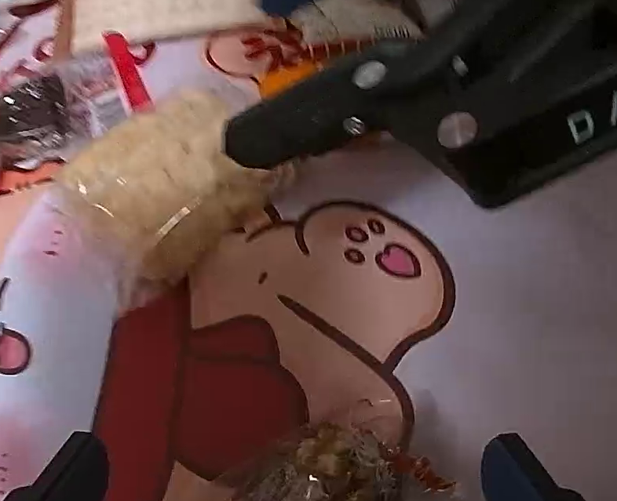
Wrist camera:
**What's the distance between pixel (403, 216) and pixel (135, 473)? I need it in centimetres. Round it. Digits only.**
14

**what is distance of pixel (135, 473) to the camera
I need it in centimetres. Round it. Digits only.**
14

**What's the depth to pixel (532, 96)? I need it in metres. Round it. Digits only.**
0.07

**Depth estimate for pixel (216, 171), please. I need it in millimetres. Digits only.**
161

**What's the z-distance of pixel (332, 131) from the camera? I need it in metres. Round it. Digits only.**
0.11

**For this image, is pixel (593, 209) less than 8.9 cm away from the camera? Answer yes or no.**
No.

